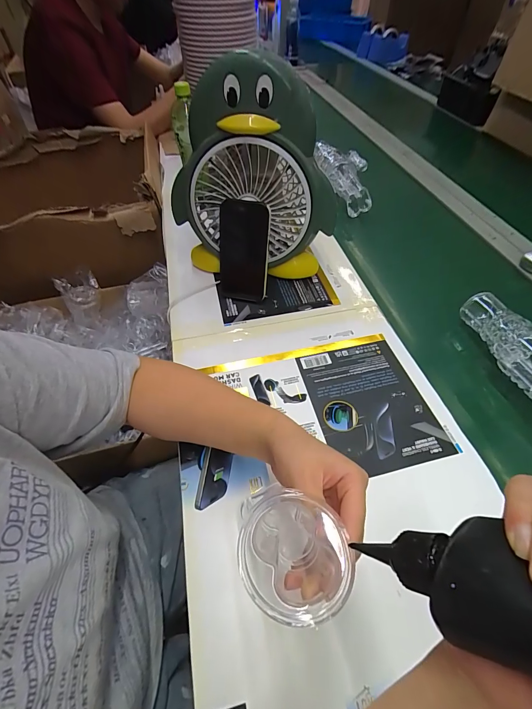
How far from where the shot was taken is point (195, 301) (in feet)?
1.77

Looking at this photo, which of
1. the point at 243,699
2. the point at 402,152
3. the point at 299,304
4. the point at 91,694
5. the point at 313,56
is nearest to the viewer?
the point at 91,694

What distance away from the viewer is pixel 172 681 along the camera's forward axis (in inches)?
15.38

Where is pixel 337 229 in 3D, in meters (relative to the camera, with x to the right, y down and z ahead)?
(0.161, -0.284, 0.730)

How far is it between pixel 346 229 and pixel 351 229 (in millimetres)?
14

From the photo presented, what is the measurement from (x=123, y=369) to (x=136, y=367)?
0.01m

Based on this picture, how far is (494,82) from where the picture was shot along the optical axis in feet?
2.80

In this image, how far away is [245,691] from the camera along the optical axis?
0.853 ft

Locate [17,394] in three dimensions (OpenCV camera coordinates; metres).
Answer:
(-0.204, 0.033, 0.265)

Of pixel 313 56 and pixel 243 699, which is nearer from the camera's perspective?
pixel 243 699

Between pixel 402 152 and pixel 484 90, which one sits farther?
pixel 484 90

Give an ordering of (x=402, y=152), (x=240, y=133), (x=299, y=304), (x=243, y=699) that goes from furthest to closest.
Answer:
(x=402, y=152)
(x=299, y=304)
(x=240, y=133)
(x=243, y=699)

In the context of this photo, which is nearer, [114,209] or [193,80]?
[114,209]

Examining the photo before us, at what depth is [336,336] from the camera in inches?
19.24

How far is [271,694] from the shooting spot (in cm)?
25.6

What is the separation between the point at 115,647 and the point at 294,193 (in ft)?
1.86

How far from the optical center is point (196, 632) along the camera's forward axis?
283 mm

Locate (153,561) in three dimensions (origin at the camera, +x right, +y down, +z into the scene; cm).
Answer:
(-15.2, 27.8, 43.5)

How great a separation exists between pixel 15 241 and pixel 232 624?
30.93 inches

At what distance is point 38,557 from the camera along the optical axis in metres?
0.23

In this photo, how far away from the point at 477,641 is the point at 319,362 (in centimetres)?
35.9

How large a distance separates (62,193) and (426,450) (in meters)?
1.24

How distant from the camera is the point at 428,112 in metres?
1.12
